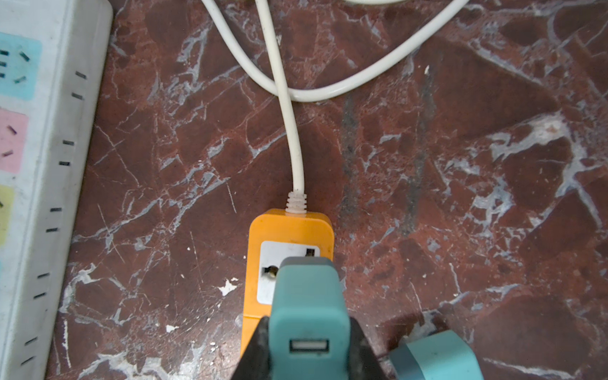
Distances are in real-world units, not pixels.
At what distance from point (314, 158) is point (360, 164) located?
0.105 feet

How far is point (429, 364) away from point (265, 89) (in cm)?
19.1

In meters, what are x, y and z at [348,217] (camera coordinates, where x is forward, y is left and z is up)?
(0.166, -0.031, -0.018)

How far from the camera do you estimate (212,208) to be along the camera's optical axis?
17.1 centimetres

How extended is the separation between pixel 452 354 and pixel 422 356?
0.02 meters

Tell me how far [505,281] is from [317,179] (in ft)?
0.46

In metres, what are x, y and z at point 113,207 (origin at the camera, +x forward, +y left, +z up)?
(0.174, 0.138, -0.012)

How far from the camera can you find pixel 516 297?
16.0 cm

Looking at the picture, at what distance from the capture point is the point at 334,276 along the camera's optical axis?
0.10 meters

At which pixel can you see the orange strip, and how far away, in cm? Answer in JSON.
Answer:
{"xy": [290, 230], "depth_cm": 13.7}

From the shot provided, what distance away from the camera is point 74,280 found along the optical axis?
17.6cm

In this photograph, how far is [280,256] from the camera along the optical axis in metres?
0.14

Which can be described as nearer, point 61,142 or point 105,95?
point 61,142

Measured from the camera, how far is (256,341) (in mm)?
79

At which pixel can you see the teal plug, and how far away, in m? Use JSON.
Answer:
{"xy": [310, 300], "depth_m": 0.080}

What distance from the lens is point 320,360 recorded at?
0.08 m

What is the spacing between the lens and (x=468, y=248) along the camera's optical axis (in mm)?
161
